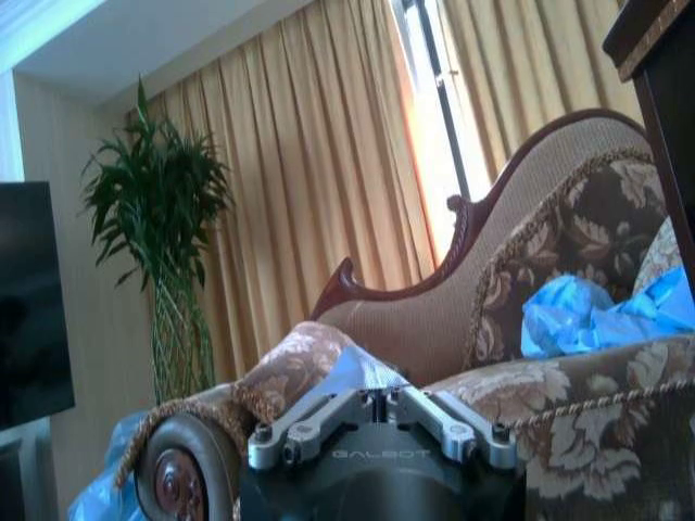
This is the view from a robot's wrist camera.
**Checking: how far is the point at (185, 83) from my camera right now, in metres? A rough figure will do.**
Close to 2.78 metres.

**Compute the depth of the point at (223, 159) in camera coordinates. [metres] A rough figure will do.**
2.65 metres.

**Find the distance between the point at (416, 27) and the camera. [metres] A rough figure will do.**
The depth is 2.40 metres.

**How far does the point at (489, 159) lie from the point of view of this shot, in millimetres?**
2195 millimetres or so.

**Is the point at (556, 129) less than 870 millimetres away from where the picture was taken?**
No

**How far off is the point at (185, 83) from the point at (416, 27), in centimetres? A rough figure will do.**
Straight line: 181 centimetres.

